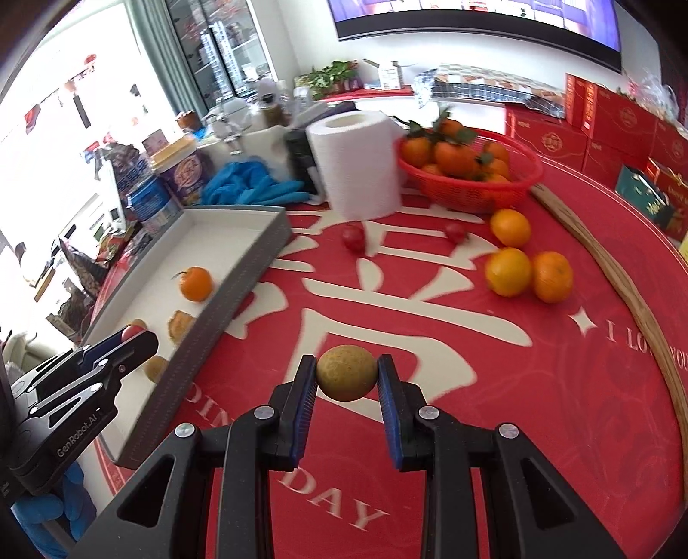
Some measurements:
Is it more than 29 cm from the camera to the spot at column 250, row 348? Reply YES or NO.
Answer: NO
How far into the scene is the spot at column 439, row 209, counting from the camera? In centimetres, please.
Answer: 25.6 cm
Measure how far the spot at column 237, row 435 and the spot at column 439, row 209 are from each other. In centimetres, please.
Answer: 26.4 cm
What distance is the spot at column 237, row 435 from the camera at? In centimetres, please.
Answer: 6.3 cm
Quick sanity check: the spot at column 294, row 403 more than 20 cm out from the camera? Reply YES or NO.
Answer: NO
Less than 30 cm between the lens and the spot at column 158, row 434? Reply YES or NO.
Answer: YES
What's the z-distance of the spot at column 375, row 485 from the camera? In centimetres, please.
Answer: 12.2 cm
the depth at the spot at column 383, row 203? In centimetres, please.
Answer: 25.4 cm
